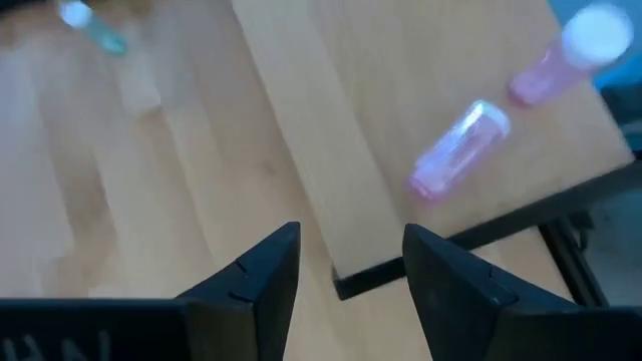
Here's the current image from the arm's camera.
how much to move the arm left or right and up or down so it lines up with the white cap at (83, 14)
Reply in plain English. 260mm left and 107mm up to line up with the white cap at (83, 14).
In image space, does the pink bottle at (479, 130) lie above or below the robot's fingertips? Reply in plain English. The pink bottle at (479, 130) appears above the robot's fingertips in the 2D image.
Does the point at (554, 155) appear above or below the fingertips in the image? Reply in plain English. In the image, the point at (554, 155) is above the fingertips.
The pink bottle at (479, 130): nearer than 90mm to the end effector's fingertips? no
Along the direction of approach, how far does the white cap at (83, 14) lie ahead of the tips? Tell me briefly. Around 275mm forward.
